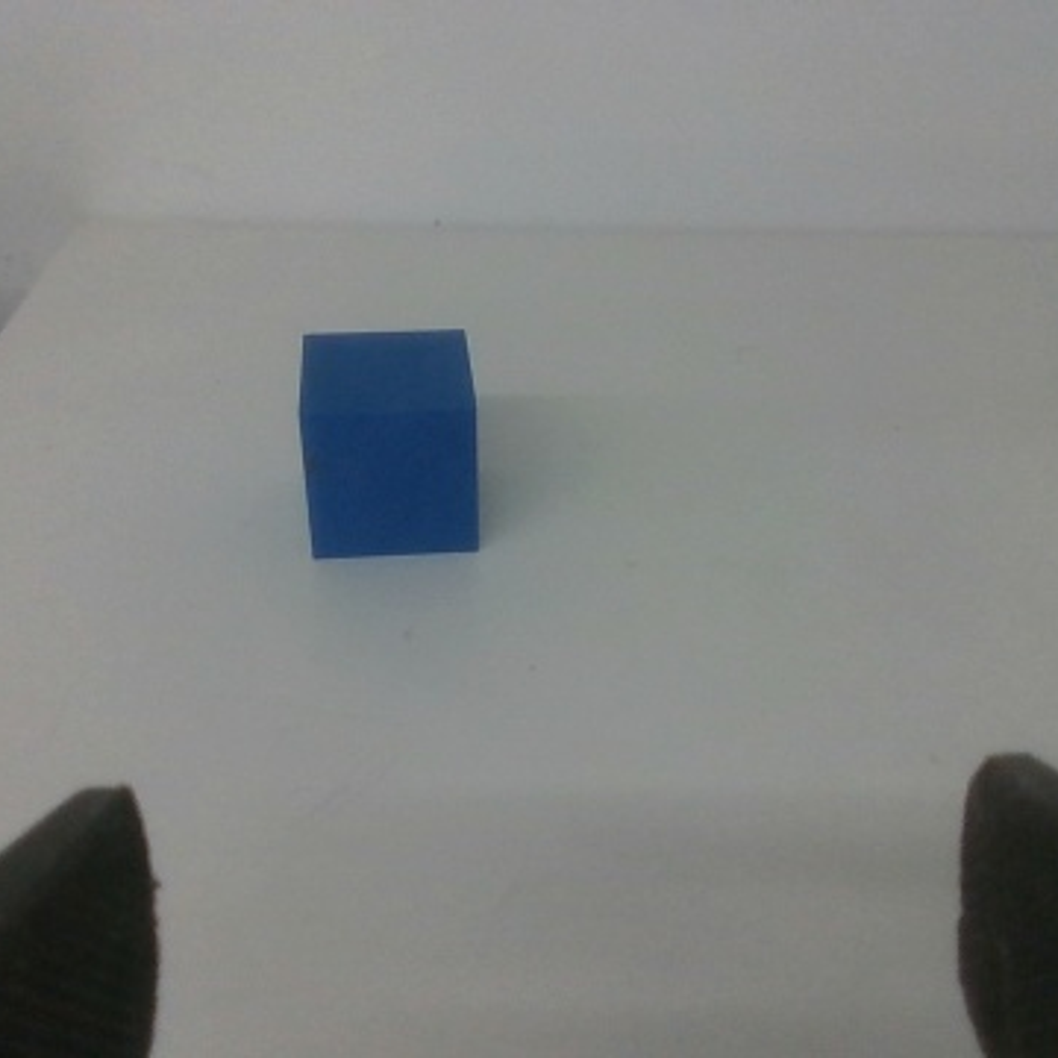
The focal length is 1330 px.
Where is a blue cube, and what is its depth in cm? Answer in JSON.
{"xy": [392, 442], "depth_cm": 37.9}
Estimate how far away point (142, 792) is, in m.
0.323
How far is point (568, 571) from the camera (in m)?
0.401
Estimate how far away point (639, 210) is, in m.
0.623
